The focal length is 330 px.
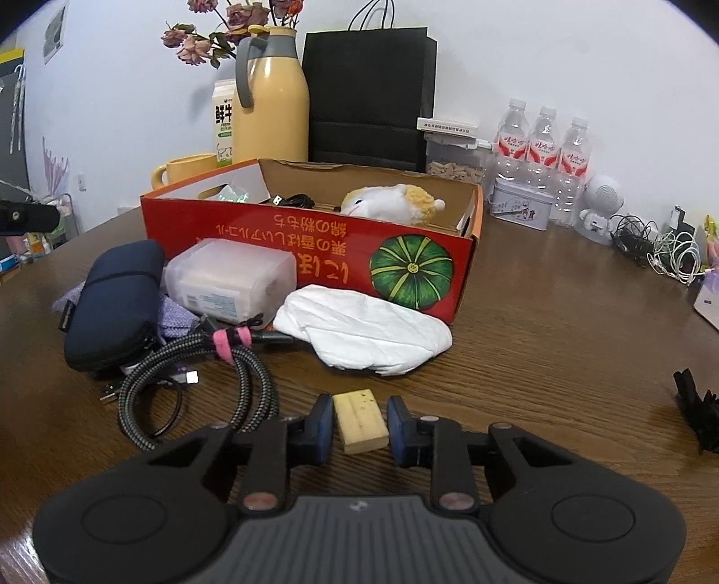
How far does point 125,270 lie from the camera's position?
200 millimetres

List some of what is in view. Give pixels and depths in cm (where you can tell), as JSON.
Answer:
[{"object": "plush toy", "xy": [387, 205], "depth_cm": 26.7}, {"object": "braided cable", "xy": [264, 382]}, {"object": "red cardboard box", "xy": [315, 252], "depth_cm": 24.5}, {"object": "small yellow block", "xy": [360, 420], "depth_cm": 13.0}, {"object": "translucent plastic box", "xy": [229, 279], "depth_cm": 20.9}, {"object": "white crumpled cloth", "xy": [364, 333], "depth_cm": 20.2}]

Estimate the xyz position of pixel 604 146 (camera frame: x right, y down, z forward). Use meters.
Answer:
(0.483, -0.354, 0.459)

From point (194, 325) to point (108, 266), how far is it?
0.331 feet

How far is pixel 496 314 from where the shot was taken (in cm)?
26.3

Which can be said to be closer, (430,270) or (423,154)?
(430,270)

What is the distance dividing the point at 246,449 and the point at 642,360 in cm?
31.8

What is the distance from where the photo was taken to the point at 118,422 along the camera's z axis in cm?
14.6

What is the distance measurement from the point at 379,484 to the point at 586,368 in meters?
0.18

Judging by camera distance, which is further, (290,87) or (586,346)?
(290,87)

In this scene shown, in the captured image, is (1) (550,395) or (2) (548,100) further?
(2) (548,100)

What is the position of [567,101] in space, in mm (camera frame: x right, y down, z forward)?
(401, -432, 444)

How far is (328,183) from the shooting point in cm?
43.8

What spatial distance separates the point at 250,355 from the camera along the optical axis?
183 mm

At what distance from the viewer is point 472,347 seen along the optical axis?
0.22 meters

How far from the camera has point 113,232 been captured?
0.39 metres

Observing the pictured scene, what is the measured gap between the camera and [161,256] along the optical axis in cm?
23.5

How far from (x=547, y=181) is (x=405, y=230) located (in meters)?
0.48
